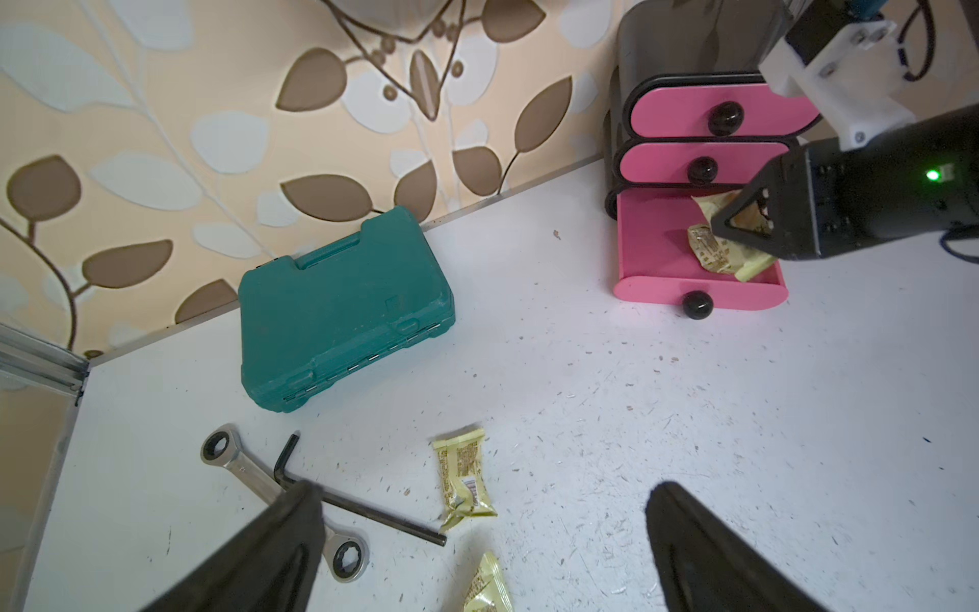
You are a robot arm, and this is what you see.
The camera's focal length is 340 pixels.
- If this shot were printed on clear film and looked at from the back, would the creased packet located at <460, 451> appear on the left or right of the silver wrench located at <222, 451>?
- Left
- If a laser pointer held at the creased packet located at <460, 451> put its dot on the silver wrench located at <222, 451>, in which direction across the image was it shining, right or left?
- Left
